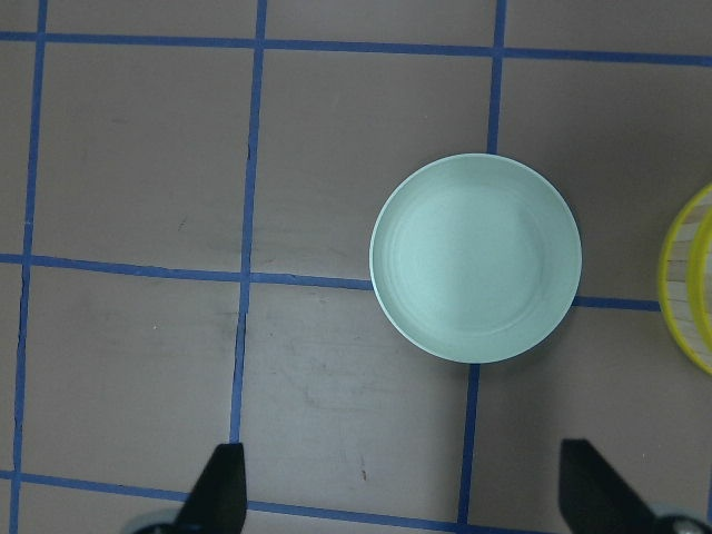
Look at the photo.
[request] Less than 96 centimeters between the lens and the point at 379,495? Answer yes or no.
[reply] Yes
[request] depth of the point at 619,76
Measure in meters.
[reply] Approx. 0.50 meters
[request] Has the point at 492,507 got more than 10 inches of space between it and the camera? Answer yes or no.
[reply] Yes
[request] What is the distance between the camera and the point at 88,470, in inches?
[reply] Approx. 22 inches
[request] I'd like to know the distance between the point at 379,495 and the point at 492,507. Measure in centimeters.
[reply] Approx. 11 centimeters
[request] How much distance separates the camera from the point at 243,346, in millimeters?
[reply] Approx. 535 millimeters
